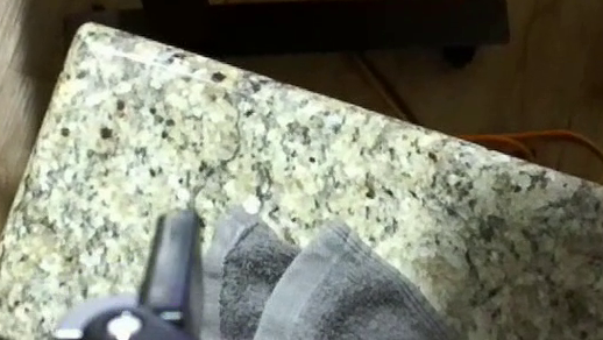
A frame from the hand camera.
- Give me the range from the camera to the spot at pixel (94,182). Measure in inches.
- From the lens, the spot at pixel (94,182) is about 18.2 in away.
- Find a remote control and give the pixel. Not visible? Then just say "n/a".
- n/a
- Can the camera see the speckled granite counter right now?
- yes
